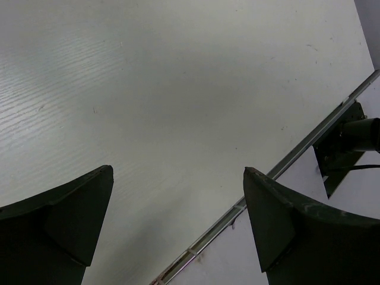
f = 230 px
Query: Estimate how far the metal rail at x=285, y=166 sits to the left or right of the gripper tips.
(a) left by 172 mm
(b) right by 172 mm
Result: (b) right by 172 mm
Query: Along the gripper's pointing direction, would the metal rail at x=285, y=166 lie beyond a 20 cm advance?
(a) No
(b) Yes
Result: (a) No
